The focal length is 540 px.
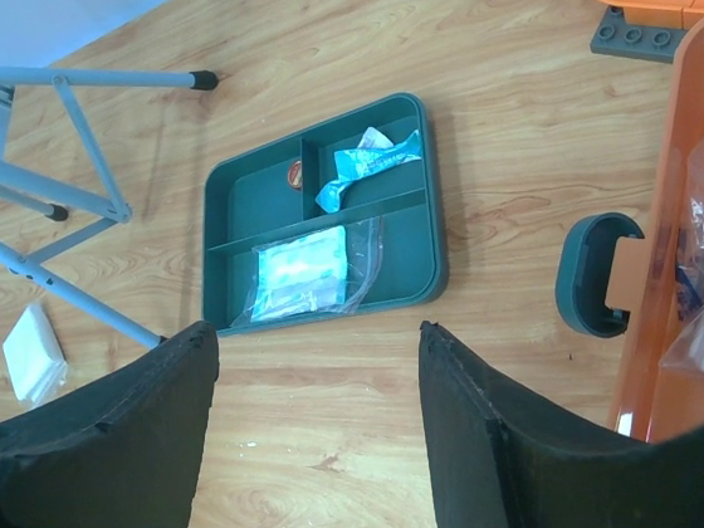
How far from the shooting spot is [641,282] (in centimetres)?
19.7

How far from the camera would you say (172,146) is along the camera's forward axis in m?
0.567

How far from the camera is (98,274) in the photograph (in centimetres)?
59.0

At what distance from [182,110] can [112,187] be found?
0.122 meters

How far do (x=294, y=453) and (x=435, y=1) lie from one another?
0.367 meters

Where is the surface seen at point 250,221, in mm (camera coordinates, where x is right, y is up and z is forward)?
(-90, 37, 479)

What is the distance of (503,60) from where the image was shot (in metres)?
0.386

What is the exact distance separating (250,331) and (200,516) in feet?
0.522

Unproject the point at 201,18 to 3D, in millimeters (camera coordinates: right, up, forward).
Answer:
(-166, 270, 589)

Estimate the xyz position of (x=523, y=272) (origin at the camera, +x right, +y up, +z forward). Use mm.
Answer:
(109, -5, 347)

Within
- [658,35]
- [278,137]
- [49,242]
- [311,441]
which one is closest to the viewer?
[658,35]

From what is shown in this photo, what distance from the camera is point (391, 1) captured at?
0.452m

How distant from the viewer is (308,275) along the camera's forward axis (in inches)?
16.73

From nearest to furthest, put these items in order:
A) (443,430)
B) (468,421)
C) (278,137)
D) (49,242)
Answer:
(468,421) < (443,430) < (278,137) < (49,242)

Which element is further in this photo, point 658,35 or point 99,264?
point 99,264

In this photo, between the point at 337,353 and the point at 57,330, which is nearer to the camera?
the point at 337,353

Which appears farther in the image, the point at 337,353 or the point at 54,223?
the point at 54,223

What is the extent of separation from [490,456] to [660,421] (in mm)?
266

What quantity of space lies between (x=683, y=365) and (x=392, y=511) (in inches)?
7.81

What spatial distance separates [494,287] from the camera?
35.4 cm

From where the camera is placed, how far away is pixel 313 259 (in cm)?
42.6

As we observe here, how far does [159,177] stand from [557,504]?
1.884ft

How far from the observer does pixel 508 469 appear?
0.213ft
